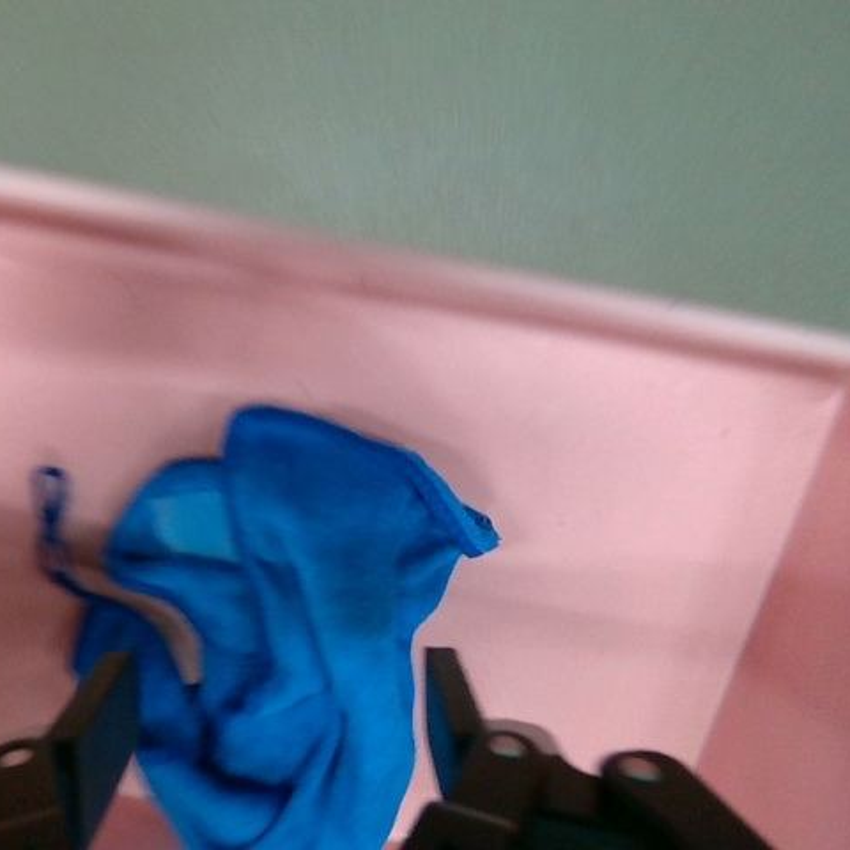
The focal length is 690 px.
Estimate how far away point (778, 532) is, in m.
0.238
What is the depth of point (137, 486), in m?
0.240
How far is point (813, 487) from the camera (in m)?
0.230
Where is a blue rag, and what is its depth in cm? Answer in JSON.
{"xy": [307, 549], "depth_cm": 20.6}
